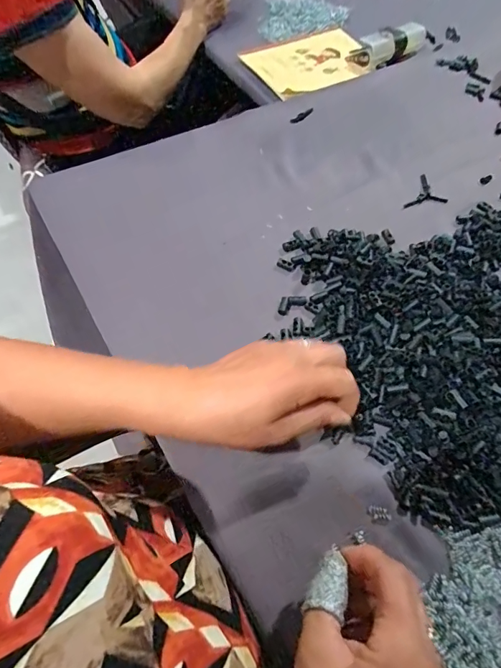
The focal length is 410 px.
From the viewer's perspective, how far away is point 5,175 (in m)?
1.218

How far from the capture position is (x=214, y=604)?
26.6cm

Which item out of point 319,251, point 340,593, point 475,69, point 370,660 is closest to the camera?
point 370,660

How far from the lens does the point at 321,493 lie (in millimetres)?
335

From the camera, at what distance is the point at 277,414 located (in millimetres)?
275

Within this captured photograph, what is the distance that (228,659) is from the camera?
0.244m

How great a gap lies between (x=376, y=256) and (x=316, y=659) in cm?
35.5

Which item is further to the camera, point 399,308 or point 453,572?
point 399,308

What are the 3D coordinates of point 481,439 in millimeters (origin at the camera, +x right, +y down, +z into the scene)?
(195, 89, 344)

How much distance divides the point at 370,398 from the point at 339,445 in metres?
0.050

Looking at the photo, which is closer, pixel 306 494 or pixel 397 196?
pixel 306 494

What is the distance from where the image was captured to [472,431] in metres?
0.344

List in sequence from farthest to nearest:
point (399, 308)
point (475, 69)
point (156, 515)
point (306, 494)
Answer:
point (475, 69) > point (399, 308) > point (306, 494) > point (156, 515)

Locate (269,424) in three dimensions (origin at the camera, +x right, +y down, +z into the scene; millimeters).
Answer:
(13, 61, 278)

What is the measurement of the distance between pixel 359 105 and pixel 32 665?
0.697m

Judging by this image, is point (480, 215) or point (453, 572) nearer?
point (453, 572)

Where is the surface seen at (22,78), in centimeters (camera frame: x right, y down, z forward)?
(-30.3, -33.9, 54.3)

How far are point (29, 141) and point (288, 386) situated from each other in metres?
0.653

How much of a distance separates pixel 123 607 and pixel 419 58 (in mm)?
887

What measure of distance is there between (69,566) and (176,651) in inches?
3.56

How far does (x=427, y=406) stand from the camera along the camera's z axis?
35.3cm

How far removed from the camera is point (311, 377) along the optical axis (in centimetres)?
27.9

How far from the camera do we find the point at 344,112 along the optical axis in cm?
60.0
